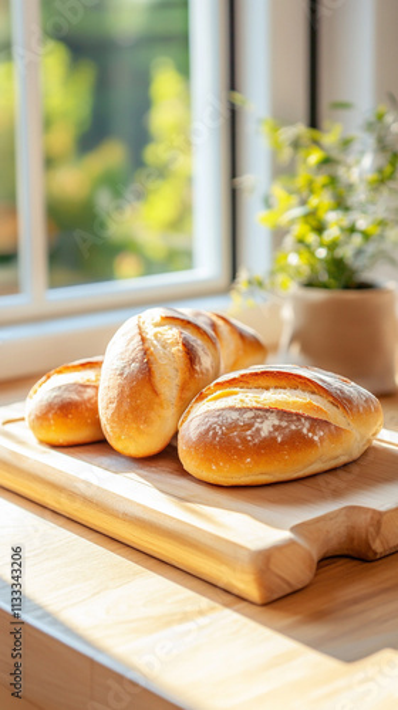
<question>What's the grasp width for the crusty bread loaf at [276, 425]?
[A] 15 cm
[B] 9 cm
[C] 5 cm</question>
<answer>B</answer>
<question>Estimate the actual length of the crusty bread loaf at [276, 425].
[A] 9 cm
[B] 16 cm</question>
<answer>B</answer>
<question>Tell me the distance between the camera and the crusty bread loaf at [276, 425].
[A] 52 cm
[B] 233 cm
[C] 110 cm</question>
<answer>C</answer>
